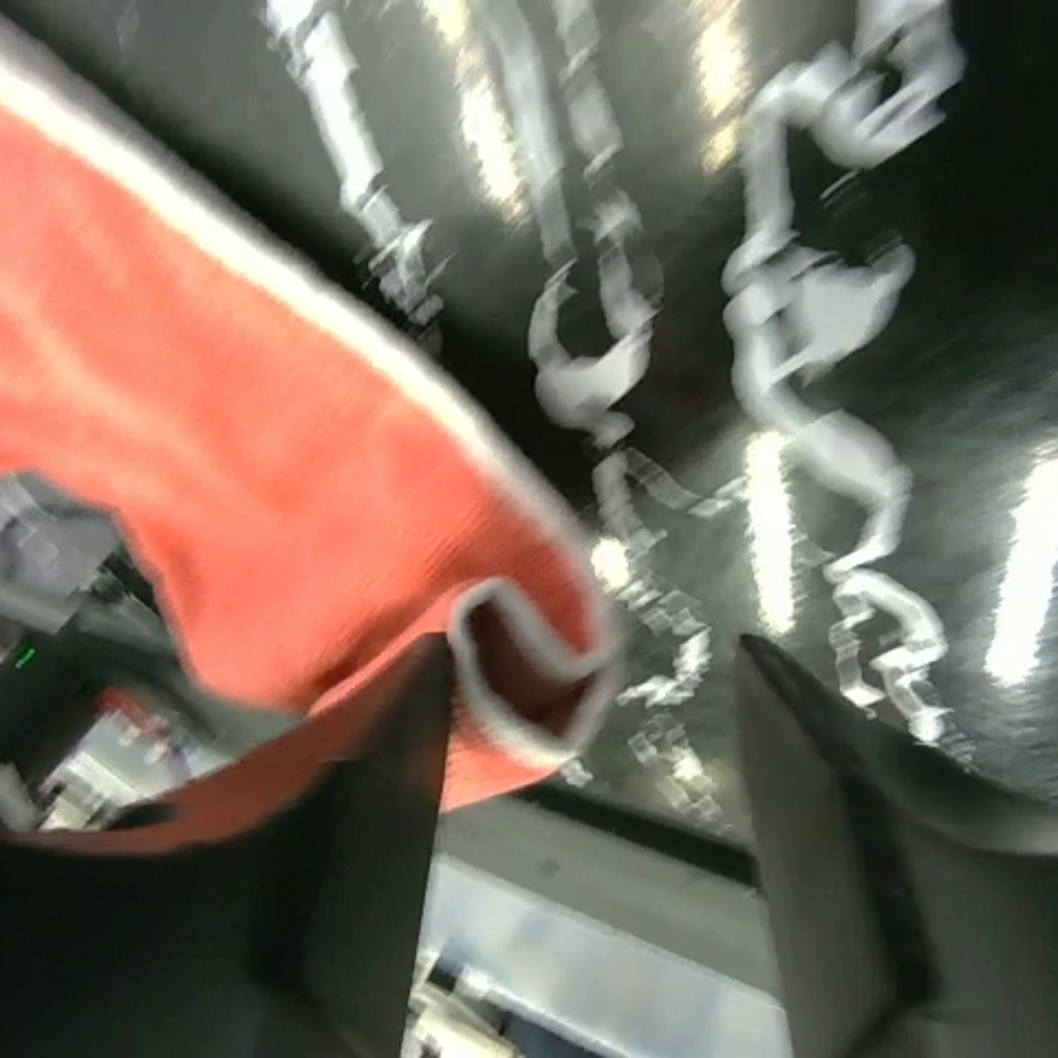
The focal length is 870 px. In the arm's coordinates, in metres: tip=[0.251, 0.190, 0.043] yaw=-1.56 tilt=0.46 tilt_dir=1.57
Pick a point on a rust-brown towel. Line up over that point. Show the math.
Rust-brown towel: at (100, 331)
Going straight down, the gripper lands at: (675, 508)
Error right in the picture ≈ -0.129 m
Error up in the picture ≈ 0.013 m
Picture right, in the arm's axes = (cos(yaw), sin(yaw)) = (cos(-1.56), sin(-1.56)) = (0.011, -1.000)
Picture up, in the arm's axes = (-sin(yaw), cos(yaw)) = (1.000, 0.011)
Move = error right × picture right + error up × picture up = -0.129 × (0.011, -1.000) + 0.013 × (1.000, 0.011) = (0.012, 0.129) m
Goal = tip + move = (0.251, 0.190) + (0.012, 0.129) = (0.263, 0.319) m
Distance to move = √(0.012² + 0.129²) = 0.130 m
Lined up to begin with (within 0.02 m)? 0.130 ≥ 0.02, so no
